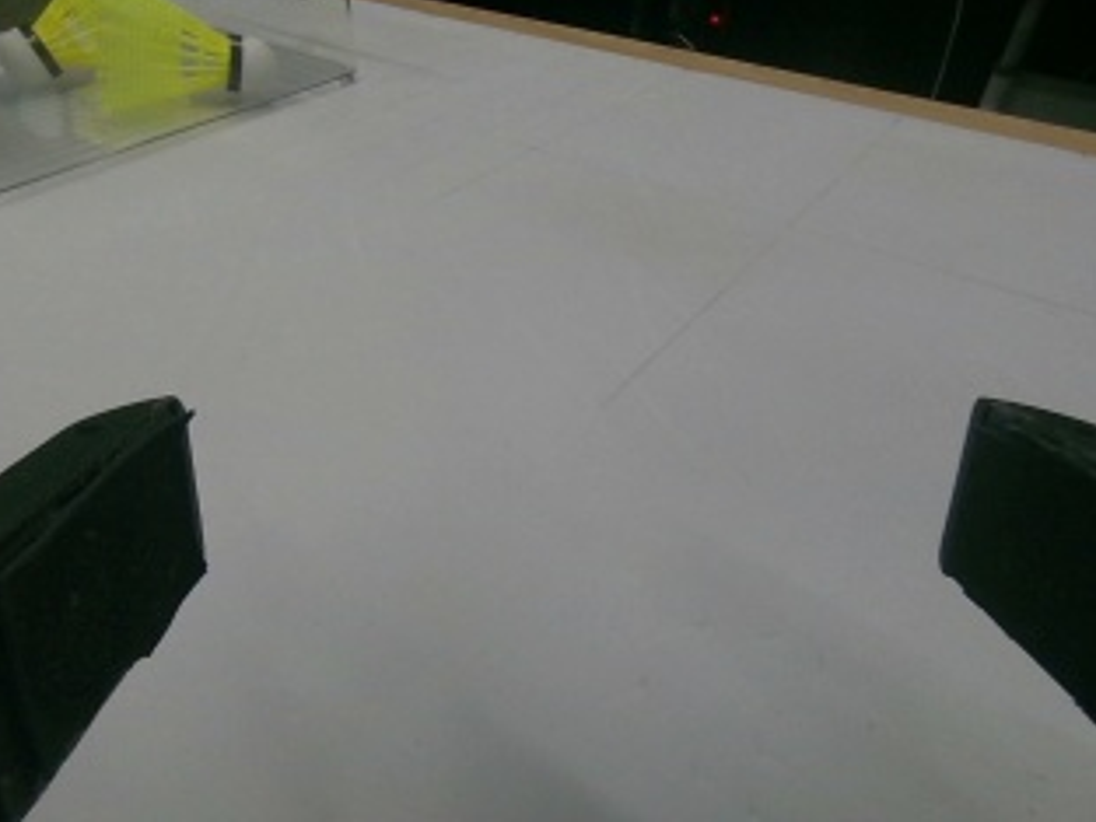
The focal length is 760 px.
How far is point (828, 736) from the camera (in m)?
0.14
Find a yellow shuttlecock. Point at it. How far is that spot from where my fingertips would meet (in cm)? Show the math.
Where the fingertips would meet: at (566, 446), depth ≈ 11.2 cm
Yellow shuttlecock: at (169, 61), depth ≈ 33.6 cm
Forward = object depth - fingertip depth = 33.6 - 11.2 = 22.4 cm
Right of the fingertips ≈ -15.8 cm
Down from the fingertips ≈ -15.8 cm
Straight-line distance = sqrt(forward^2 + right^2 + down^2) = sqrt(22.4^2 + (-15.8)^2 + (-15.8)^2) = 31.6 cm
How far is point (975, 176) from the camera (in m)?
0.32
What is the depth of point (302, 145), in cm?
34.0
